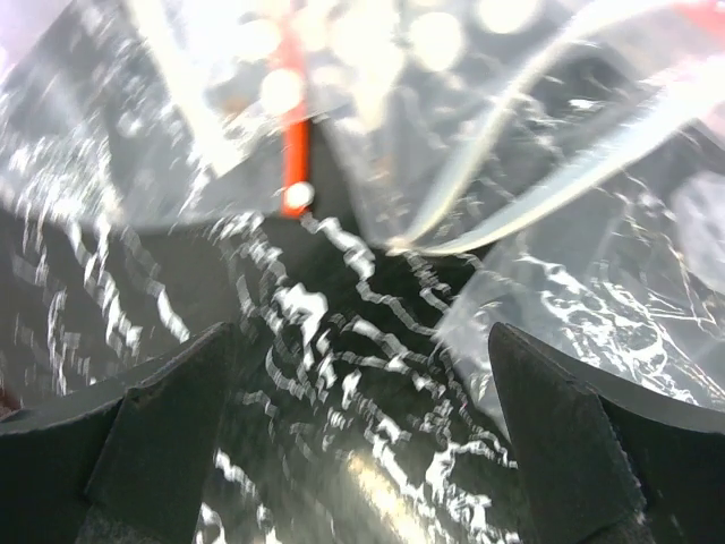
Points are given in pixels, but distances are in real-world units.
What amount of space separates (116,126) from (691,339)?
0.42 metres

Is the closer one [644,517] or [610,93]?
[644,517]

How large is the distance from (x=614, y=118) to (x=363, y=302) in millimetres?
190

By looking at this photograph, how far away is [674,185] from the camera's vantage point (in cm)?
24.4

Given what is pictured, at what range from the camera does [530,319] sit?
0.27 metres

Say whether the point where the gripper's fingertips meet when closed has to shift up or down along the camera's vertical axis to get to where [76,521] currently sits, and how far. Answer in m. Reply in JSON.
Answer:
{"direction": "down", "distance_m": 0.019}

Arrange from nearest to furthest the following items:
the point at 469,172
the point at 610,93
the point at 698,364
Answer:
the point at 469,172, the point at 698,364, the point at 610,93

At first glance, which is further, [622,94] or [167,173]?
[167,173]

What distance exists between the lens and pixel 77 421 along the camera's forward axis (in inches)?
2.84

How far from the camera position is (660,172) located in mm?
246

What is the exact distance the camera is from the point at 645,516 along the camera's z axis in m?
0.07

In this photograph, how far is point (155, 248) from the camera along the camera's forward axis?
13.73 inches

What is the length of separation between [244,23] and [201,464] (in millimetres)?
297

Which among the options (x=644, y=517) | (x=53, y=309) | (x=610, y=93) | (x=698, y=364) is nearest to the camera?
(x=644, y=517)

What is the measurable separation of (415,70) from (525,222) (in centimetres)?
15.5

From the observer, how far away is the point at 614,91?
267mm

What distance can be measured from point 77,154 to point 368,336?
0.870ft

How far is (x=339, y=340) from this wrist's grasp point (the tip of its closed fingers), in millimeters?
158

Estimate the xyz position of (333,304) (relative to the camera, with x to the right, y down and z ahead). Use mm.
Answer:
(-23, 19, 307)

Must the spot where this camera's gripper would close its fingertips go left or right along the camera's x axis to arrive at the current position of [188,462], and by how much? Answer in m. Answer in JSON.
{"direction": "left", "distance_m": 0.043}

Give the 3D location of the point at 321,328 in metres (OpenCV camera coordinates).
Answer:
(-0.032, 0.036, 0.309)

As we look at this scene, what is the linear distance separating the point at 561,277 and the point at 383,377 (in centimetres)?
12.9

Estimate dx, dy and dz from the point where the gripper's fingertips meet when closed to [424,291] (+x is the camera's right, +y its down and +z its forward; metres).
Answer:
(0.039, -0.010, 0.142)

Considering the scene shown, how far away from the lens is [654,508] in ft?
0.22

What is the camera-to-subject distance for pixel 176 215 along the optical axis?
1.126ft

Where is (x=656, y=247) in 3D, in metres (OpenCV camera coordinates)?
(0.163, -0.016, 0.248)

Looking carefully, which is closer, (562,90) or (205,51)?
(562,90)
